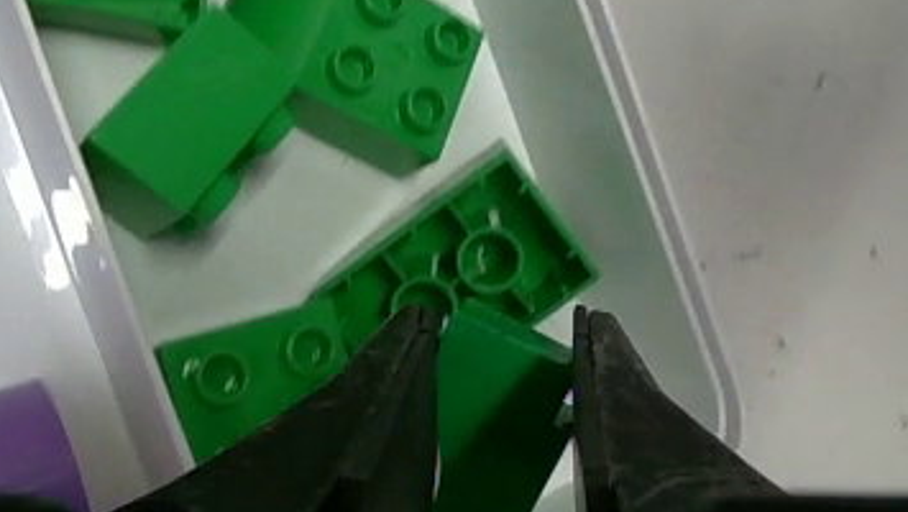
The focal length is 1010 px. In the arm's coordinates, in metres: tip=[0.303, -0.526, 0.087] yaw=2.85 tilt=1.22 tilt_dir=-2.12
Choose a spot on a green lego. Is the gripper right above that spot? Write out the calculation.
Green lego: pixel (500, 454)
Going straight down, the gripper lands at: (507, 332)
Error right in the image: about 0.001 m
Error up in the image: about -0.017 m
Image right, in the arm's axes = (cos(yaw), sin(yaw)) = (cos(2.85), sin(2.85)) = (-0.958, 0.287)
Image up, in the arm's axes = (-sin(yaw), cos(yaw)) = (-0.287, -0.958)
Move = error right * image right + error up * image up = 0.001 * (-0.958, 0.287) + (-0.017) * (-0.287, -0.958) = (0.004, 0.017) m
Goal = tip + move = (0.303, -0.526) + (0.004, 0.017) = (0.307, -0.509) m
Length of the move = sqrt(0.004^2 + 0.017^2) = 0.017 m
Lined up (within 0.02 m)? 0.017 < 0.02, so yes
